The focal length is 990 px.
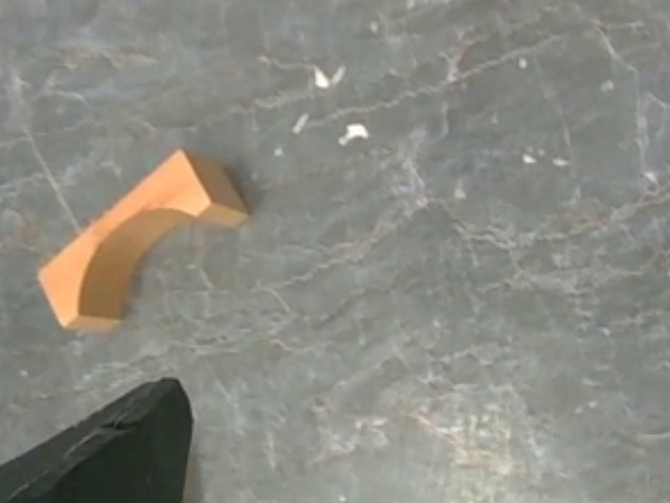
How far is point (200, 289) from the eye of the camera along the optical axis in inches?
14.71

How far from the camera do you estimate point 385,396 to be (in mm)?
333

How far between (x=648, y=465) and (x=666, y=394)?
0.02 m

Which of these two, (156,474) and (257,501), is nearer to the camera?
(156,474)

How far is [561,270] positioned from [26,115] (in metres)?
0.24

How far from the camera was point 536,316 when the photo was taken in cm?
31.2

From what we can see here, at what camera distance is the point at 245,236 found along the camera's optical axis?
36.7 cm

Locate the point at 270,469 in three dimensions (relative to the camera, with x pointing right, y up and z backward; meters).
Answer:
(-0.021, -0.077, -0.349)

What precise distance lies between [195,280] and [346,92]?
0.292 feet

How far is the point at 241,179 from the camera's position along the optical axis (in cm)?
37.2

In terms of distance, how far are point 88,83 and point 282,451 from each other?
171 millimetres

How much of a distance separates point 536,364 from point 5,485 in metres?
0.23

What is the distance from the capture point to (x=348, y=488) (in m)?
0.33

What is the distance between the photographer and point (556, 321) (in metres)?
0.31

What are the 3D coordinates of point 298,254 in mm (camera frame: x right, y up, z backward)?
(-12, -2, -356)

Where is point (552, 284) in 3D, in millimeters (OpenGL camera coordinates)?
(70, -11, -311)

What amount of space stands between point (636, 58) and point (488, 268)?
8.3 centimetres

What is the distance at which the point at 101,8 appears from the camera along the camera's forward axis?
1.361 ft

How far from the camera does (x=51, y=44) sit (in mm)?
424
